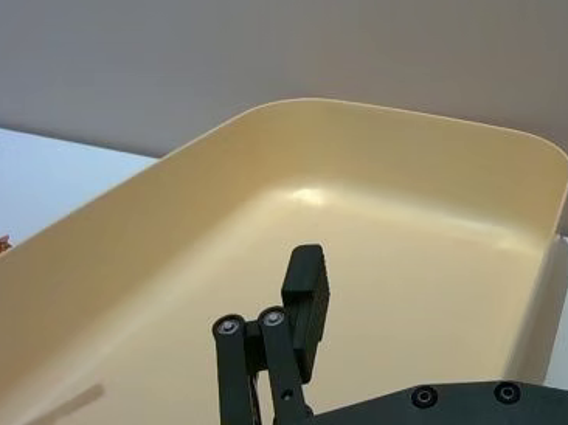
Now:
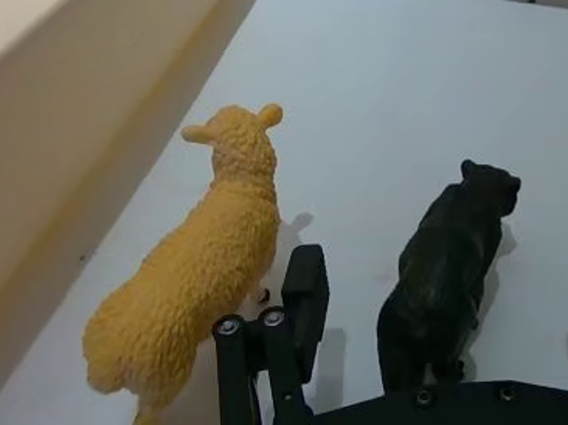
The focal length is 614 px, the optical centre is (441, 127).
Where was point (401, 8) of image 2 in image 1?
out of view
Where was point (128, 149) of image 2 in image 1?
hidden
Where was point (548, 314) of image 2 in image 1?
out of view
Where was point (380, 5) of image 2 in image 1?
out of view
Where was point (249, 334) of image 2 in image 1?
on the gripper
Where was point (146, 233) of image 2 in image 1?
out of view
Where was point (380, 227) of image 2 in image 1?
out of view
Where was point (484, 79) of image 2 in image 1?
out of view
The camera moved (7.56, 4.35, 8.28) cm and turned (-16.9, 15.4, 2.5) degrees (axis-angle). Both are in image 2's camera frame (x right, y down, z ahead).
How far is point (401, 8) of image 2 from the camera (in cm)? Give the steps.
Match in image 1: out of view, so can't triangulate
Depth ≈ 35.7 cm
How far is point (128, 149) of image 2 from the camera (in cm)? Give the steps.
Match in image 1: hidden, so can't triangulate
Depth ≈ 25.8 cm
